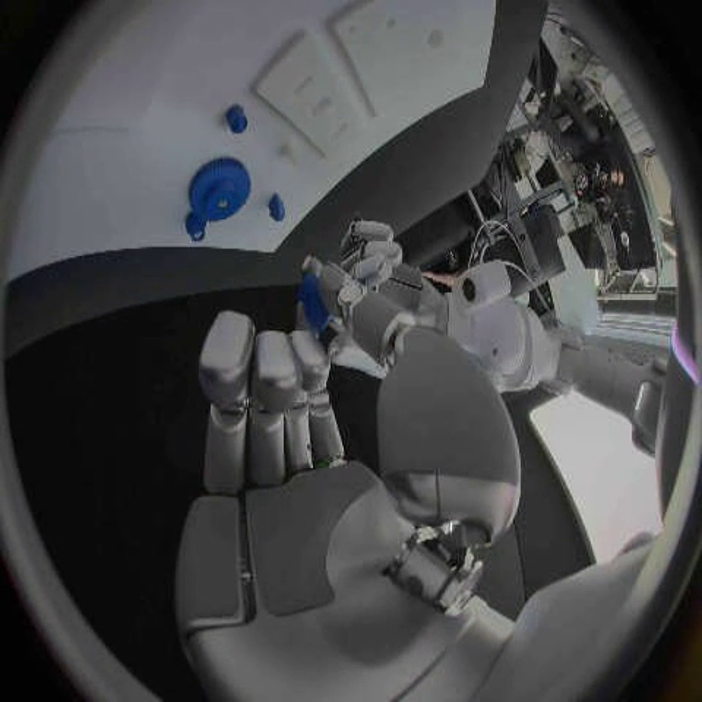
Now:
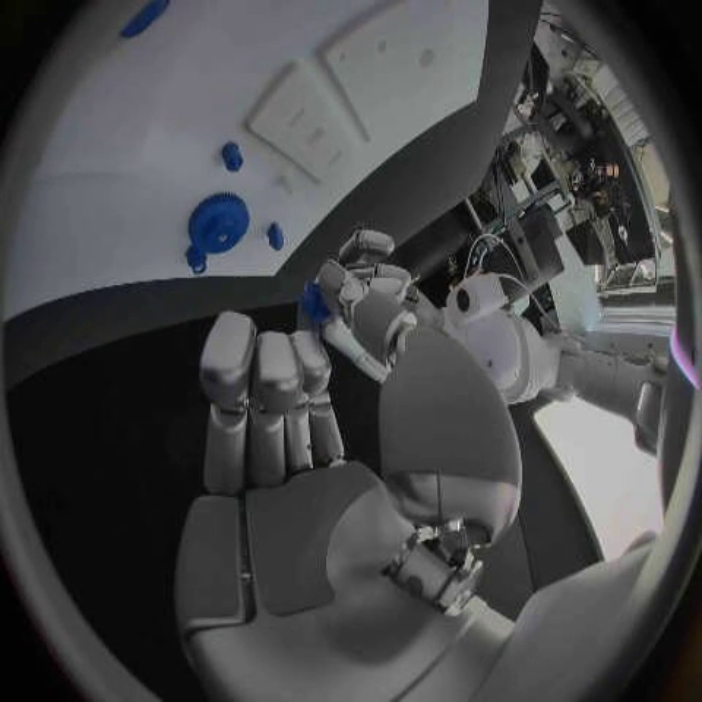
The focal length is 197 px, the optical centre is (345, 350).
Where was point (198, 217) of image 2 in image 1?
[198, 181]
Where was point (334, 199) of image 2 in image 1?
[337, 174]
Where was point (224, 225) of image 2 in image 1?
[225, 191]
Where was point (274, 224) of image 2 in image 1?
[275, 195]
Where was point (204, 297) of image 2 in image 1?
[201, 269]
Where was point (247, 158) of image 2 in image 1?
[252, 123]
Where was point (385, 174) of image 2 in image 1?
[390, 153]
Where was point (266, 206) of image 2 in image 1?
[269, 176]
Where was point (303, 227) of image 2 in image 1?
[305, 201]
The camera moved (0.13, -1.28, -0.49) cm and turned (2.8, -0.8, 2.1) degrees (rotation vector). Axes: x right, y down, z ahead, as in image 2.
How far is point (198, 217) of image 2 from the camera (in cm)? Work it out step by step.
In image 1: (198, 181)
Lens distortion: too large to triangulate
Estimated depth ~ 12.7 cm
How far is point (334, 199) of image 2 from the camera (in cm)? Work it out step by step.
In image 1: (337, 174)
Lens distortion: too large to triangulate
Estimated depth ~ 24.0 cm
